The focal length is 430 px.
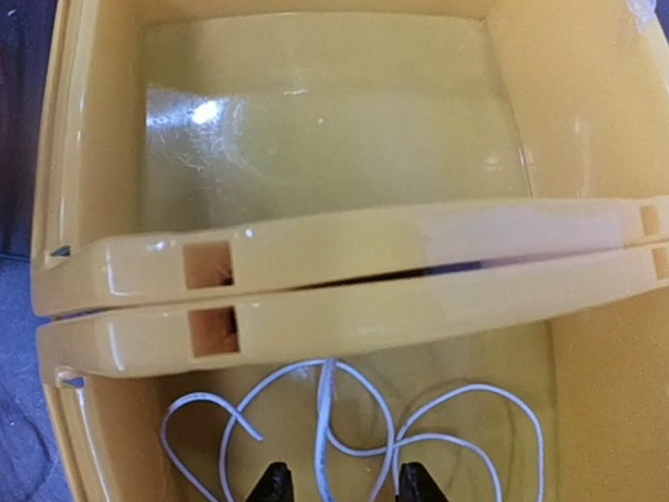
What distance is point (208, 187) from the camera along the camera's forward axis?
0.14 meters

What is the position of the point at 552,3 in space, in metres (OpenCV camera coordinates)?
(0.075, -0.086, 0.119)

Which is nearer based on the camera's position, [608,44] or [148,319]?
[148,319]

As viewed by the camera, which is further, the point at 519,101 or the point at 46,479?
the point at 519,101

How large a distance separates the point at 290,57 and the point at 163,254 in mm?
116

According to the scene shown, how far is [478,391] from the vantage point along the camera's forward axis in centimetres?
14.2

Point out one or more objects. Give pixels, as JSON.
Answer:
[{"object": "loose white cable", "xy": [433, 436]}]

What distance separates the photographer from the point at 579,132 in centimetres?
12.1

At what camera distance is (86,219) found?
3.60 inches

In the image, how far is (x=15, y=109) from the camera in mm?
131

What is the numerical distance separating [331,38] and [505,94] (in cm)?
7.4

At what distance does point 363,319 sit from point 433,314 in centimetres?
1.1

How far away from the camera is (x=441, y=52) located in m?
0.16

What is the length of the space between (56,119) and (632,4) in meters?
0.17

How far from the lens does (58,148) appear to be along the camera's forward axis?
0.310ft

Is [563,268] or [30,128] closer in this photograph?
[563,268]

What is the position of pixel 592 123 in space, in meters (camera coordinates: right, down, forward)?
(0.081, -0.040, 0.114)

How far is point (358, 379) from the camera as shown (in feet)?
0.45
